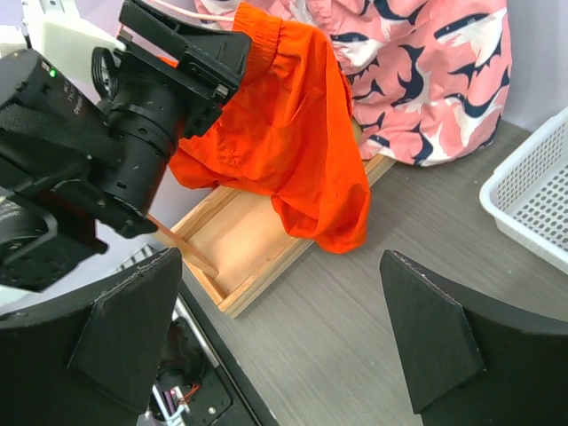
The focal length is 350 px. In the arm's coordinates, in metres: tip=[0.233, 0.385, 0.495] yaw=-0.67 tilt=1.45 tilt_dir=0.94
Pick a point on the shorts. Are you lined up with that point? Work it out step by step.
Shorts: at (292, 133)
Going straight down, the gripper lands at: (376, 386)
Error right in the image ≈ -0.041 m
Error up in the image ≈ 0.240 m
Image right, in the arm's axes = (cos(yaw), sin(yaw)) = (cos(-0.67), sin(-0.67)) = (0.784, -0.621)
Image up, in the arm's axes = (-sin(yaw), cos(yaw)) = (0.621, 0.784)
Move = error right · image right + error up · image up = -0.041 · (0.784, -0.621) + 0.240 · (0.621, 0.784) = (0.117, 0.214) m
Goal = tip + move = (0.233, 0.385) + (0.117, 0.214) = (0.350, 0.599) m
Length of the move = √(0.117² + 0.214²) = 0.244 m
Lined up (within 0.02 m)? 0.244 ≥ 0.02, so no
